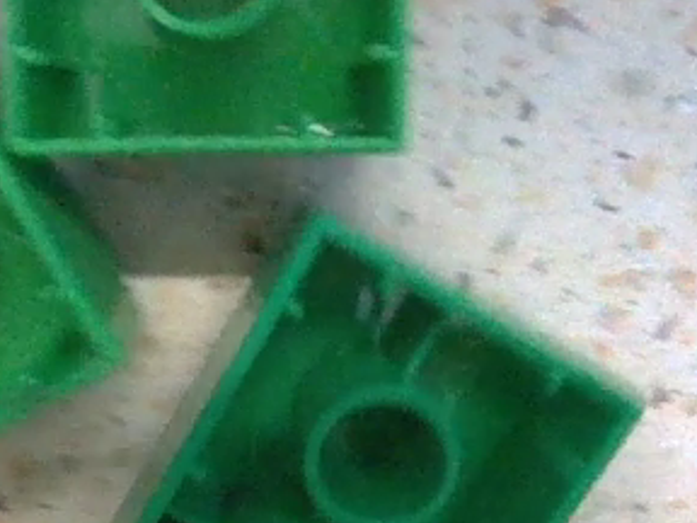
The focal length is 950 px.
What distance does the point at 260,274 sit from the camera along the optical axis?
9.9cm

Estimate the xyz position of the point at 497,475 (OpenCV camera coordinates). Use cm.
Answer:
(1.3, 2.0, 8.9)

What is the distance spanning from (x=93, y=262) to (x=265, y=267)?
0.070 ft

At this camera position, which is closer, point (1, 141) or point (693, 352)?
point (1, 141)

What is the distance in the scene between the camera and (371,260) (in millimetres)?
85

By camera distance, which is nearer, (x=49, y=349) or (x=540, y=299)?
(x=49, y=349)

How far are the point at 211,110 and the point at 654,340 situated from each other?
0.172 ft

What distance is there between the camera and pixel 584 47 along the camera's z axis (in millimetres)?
99

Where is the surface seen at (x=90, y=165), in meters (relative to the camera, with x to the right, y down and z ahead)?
(-0.026, -0.010, 0.095)

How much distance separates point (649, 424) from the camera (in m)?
0.11

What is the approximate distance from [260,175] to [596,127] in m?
0.04

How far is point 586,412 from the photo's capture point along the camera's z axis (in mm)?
86

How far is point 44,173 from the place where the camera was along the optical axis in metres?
0.09

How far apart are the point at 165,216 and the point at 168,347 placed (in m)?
0.01

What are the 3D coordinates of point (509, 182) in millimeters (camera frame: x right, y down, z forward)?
(16, -8, 100)

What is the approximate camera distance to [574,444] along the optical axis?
8.5 cm

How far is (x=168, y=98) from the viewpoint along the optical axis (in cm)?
9.3

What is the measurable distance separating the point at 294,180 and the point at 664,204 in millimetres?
38

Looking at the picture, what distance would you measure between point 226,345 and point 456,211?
0.092 ft

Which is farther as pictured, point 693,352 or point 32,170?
point 693,352

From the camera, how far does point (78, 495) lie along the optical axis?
3.96 inches
